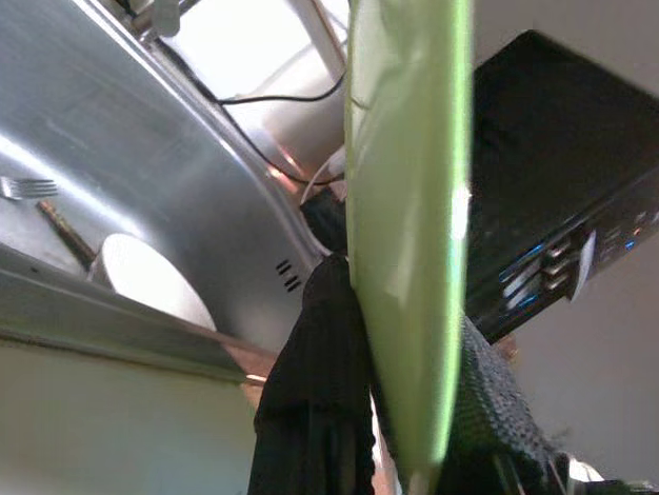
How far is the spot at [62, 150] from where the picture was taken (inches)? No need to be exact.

18

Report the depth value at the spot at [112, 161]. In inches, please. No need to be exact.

20

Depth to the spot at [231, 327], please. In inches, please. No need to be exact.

21

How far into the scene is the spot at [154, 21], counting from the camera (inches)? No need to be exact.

17

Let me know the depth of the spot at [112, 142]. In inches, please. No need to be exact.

19

